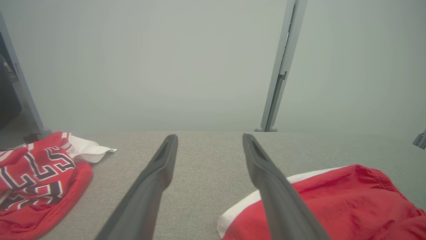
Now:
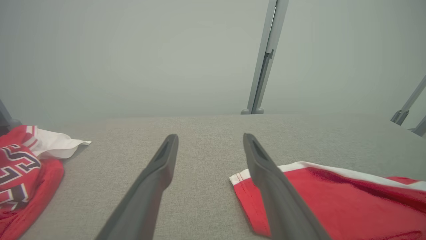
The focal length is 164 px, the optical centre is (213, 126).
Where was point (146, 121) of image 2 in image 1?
[166, 134]
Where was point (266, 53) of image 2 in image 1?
[279, 75]
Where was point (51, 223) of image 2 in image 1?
[79, 219]
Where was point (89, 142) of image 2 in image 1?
[115, 149]
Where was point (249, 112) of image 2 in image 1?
[263, 130]
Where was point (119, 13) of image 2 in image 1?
[148, 39]
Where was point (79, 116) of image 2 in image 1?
[103, 128]
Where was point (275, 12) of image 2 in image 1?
[288, 38]
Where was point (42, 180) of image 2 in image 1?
[75, 180]
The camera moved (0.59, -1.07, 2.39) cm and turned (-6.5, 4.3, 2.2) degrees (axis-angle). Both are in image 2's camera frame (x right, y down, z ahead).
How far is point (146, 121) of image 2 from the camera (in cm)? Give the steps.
Same point in image 1: (166, 134)
Lens distortion: small
Without the rotation = (166, 134) rotated by (6.5, -4.3, -2.2) degrees = (152, 117)
Parallax in x = 152 - 146 = 6 px, too small to triangulate
Depth ≈ 40.8 cm
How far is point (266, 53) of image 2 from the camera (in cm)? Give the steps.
Same point in image 1: (279, 75)
Lens distortion: small
Without the rotation = (279, 75) rotated by (6.5, -4.3, -2.2) degrees = (265, 53)
Parallax in x = 265 - 266 = -1 px, too small to triangulate
Depth ≈ 66.9 cm
